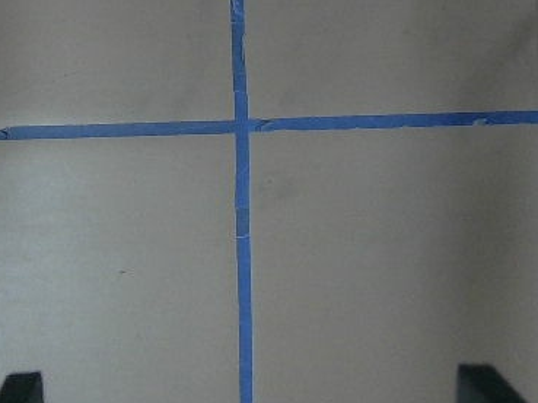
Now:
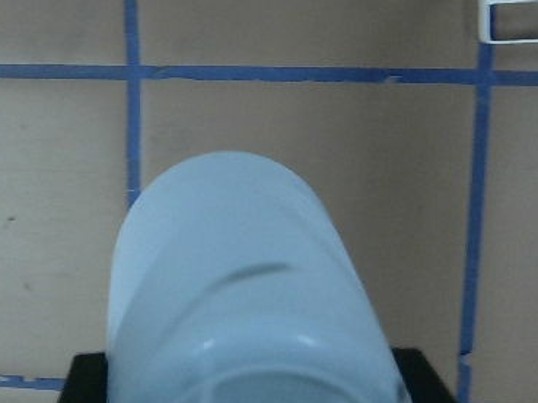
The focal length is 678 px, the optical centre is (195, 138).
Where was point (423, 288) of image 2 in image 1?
[515, 313]
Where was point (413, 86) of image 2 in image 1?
[498, 128]
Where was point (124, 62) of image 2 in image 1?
[232, 116]
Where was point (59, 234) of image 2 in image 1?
[170, 284]
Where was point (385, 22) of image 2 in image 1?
[471, 72]
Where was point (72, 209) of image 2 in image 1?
[183, 259]
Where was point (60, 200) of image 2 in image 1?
[171, 251]
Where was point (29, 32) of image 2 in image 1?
[141, 92]
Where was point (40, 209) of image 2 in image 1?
[151, 261]
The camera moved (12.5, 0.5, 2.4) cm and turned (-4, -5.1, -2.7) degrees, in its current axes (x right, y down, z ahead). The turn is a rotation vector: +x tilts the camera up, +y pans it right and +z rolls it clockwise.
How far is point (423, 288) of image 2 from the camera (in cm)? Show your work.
Same point in image 1: (515, 313)
Lens distortion: small
Corrected for the turn = (515, 313) rotated by (4, 5.1, 2.7) degrees = (578, 287)
Disparity in x = 578 − 423 = 155 px
Pixels from centre = 578 − 195 = 383 px
Depth = (focal length × move right − pixels from centre × move ahead) ÷ disparity = (678 × 12.5 − 383 × 2.4) ÷ 155 = (8475 − 919.2) ÷ 155 = 7555.8 ÷ 155 = 48.7 cm
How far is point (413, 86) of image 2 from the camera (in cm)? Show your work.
Same point in image 1: (498, 128)
Lens distortion: small
Corrected for the turn = (498, 128) rotated by (4, 5.1, 2.7) degrees = (576, 95)
Disparity in x = 576 − 413 = 163 px
Pixels from centre = 576 − 195 = 381 px
Depth = (focal length × move right − pixels from centre × move ahead) ÷ disparity = (678 × 12.5 − 381 × 2.4) ÷ 163 = (8475 − 914.4) ÷ 163 = 7560.6 ÷ 163 = 46.4 cm
